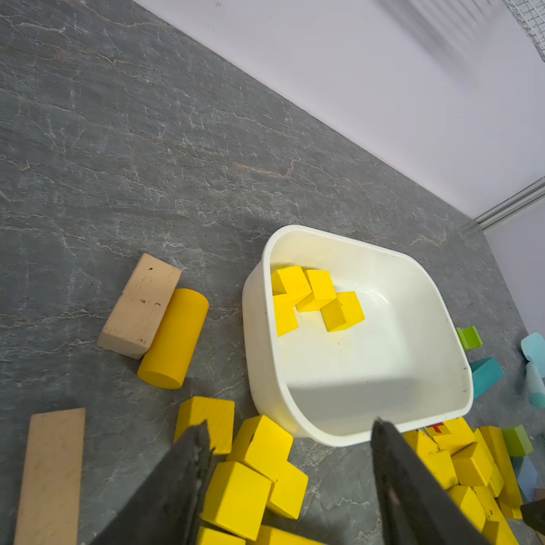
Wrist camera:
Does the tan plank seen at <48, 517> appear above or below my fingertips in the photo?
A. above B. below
B

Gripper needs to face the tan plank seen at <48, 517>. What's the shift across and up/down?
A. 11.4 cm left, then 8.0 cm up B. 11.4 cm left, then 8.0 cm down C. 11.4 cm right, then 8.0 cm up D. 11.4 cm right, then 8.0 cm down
B

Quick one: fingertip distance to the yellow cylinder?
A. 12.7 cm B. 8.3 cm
A

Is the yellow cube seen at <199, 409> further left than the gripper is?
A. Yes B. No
A

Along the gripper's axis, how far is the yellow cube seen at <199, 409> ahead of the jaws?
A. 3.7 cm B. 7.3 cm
B

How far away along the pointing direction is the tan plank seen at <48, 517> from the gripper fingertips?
1.9 cm

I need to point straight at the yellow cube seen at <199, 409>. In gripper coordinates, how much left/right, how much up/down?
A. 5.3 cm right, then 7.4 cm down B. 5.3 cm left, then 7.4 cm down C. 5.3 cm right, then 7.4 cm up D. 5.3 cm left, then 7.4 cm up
B

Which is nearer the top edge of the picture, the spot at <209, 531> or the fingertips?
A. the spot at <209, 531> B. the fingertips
B

